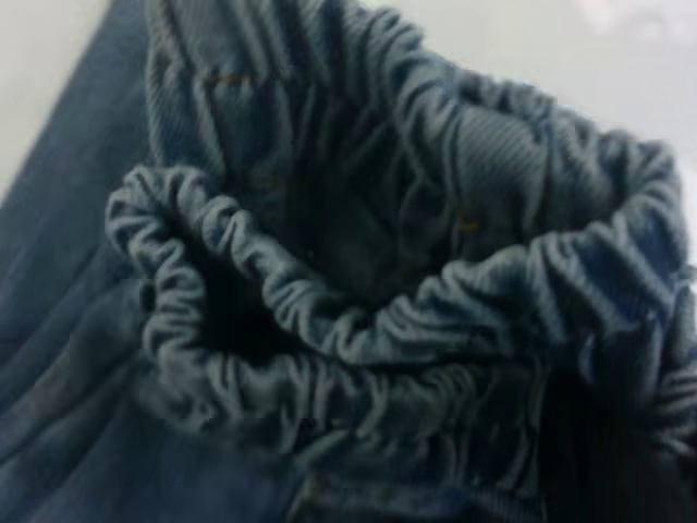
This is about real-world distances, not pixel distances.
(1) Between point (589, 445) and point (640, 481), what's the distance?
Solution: 1.0 cm
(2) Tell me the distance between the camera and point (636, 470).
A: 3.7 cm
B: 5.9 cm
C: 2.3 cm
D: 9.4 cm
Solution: D
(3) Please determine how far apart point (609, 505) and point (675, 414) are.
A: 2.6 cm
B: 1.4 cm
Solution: A
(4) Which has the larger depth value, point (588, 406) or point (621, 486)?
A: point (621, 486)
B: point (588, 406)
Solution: B
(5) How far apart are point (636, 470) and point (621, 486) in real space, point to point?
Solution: 0.6 cm
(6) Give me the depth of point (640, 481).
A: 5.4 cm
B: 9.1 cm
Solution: B
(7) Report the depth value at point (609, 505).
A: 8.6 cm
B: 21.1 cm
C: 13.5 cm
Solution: A
